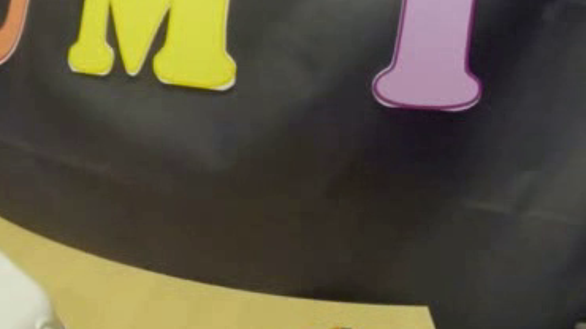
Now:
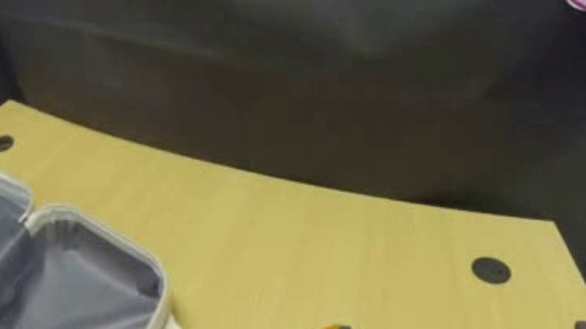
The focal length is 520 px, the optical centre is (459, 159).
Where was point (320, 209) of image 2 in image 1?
[205, 306]
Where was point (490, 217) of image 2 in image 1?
[363, 306]
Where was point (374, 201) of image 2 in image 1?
[255, 297]
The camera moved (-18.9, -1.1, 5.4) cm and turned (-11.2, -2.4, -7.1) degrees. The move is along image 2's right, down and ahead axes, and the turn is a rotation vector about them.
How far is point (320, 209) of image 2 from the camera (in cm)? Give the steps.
Same point in image 1: (205, 306)
Lens distortion: too large to triangulate
Depth ≈ 69.4 cm
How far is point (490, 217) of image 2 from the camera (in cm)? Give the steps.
Same point in image 1: (363, 306)
Lens distortion: too large to triangulate
Depth ≈ 80.2 cm
